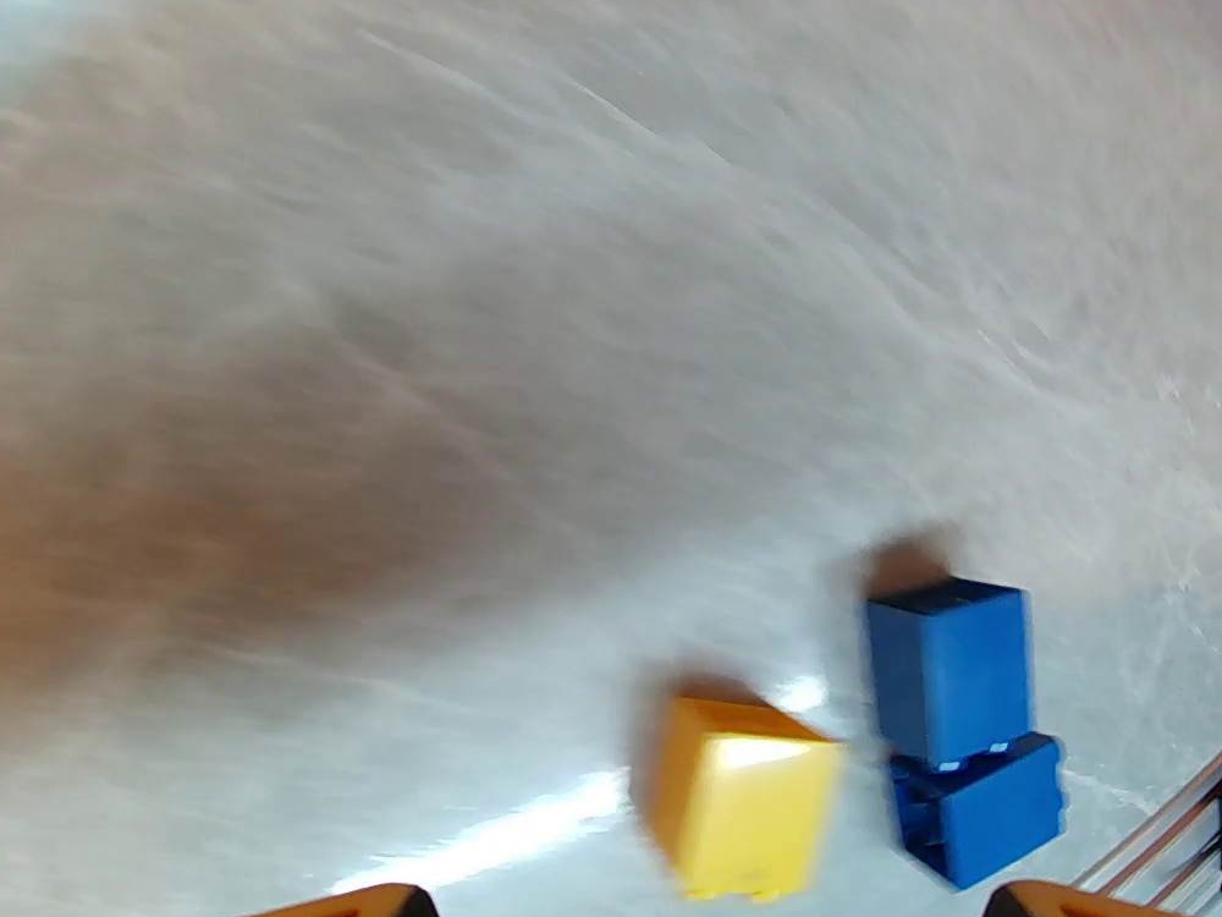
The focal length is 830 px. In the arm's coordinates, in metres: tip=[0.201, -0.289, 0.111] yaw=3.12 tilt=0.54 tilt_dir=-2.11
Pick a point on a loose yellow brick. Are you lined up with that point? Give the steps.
Loose yellow brick: at (748, 817)
Where the gripper would land: (524, 701)
Offset right in the picture ≈ 0.043 m
Offset up in the picture ≈ -0.022 m
Picture right, in the arm's axes = (cos(yaw), sin(yaw)) = (cos(3.12), sin(3.12)) = (-1.000, 0.022)
Picture up, in the arm's axes = (-sin(yaw), cos(yaw)) = (-0.022, -1.000)
Move = offset right × picture right + offset up × picture up = 0.043 × (-1.000, 0.022) + (-0.022) × (-0.022, -1.000) = (-0.043, 0.023) m
Target = tip + move = (0.201, -0.289) + (-0.043, 0.023) = (0.158, -0.266) m
Distance to move = √((-0.043)² + 0.023²) = 0.049 m
Lined up (within 0.02 m)? 0.049 ≥ 0.02, so no
